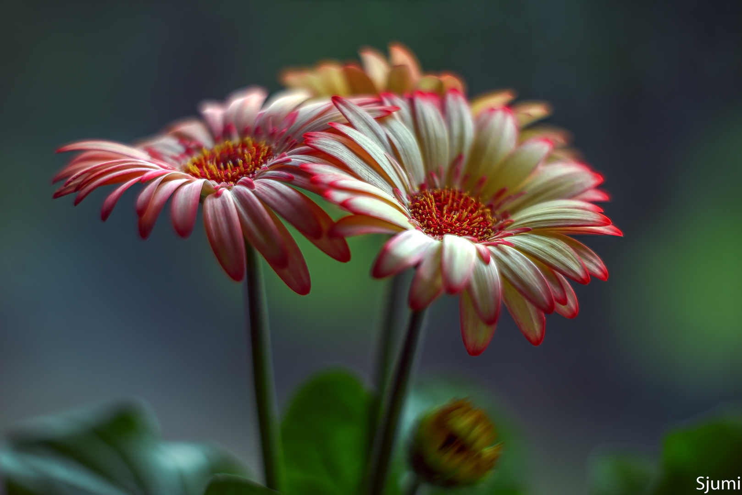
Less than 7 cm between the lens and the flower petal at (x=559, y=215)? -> no
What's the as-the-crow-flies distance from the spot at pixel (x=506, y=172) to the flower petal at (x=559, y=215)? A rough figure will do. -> 3 cm
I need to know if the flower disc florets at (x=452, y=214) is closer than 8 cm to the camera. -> no
